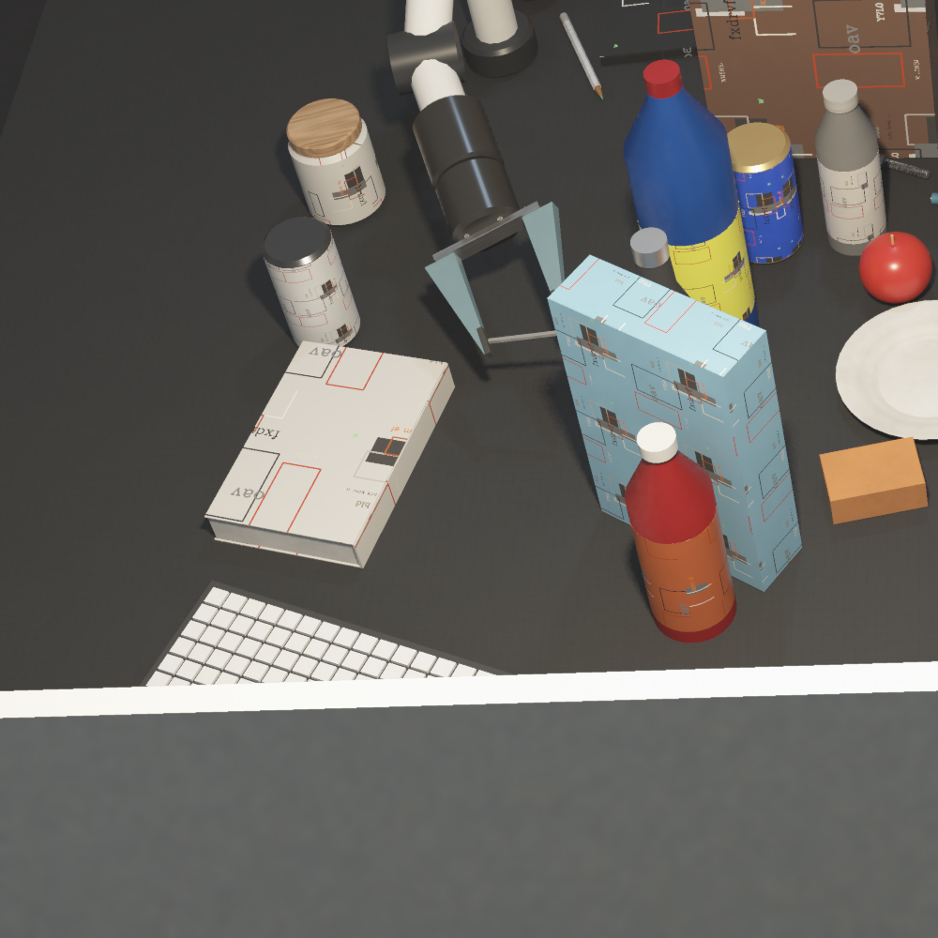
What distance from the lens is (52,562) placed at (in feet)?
7.423

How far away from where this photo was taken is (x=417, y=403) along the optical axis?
2.253 m

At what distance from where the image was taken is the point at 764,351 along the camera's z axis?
1.917 metres

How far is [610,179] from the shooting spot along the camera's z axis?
2445mm

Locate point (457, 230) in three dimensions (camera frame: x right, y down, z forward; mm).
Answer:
(-10, -212, 2232)

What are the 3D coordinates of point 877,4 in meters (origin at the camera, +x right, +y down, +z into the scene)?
(0.365, -0.415, 2.247)

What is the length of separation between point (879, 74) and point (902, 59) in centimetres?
2.9

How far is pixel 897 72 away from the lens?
230.2 centimetres

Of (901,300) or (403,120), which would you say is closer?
(901,300)

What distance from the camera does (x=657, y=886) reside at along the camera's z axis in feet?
5.276

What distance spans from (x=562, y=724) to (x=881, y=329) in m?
0.850

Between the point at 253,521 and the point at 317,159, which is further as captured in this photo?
the point at 317,159

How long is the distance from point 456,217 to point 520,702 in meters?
0.843

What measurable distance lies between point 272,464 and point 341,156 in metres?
0.347

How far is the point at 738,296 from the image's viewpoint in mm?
2203

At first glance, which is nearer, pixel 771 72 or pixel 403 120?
pixel 771 72

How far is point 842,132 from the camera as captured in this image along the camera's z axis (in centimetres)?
220.9
